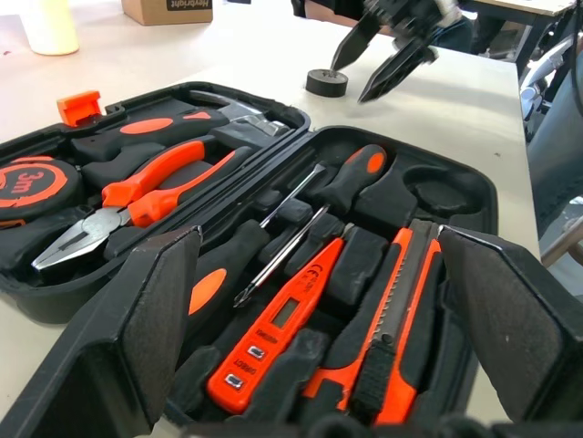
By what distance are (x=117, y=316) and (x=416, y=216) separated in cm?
20.5

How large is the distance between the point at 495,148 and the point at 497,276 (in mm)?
337

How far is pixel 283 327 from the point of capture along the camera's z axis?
0.504 feet

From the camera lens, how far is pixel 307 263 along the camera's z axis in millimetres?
192

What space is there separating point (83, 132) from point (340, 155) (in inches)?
7.49

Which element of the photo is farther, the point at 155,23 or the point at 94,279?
the point at 155,23

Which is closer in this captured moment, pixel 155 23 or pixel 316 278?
pixel 316 278

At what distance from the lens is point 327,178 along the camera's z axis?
259mm

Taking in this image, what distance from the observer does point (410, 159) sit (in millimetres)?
276

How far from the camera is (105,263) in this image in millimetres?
177

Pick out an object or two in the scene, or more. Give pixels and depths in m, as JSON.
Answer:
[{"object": "screwdrivers", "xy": [319, 195], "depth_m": 0.232}]

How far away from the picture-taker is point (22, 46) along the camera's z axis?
0.445 metres

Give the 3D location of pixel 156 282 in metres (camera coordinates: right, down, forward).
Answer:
(-0.026, 0.012, 0.070)

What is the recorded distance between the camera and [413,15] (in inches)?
12.84

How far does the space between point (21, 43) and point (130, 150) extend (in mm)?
360

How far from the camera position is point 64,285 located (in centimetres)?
15.3

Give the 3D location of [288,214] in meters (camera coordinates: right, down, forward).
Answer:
(-0.002, -0.003, 0.212)

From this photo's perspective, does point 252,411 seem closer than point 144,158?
Yes
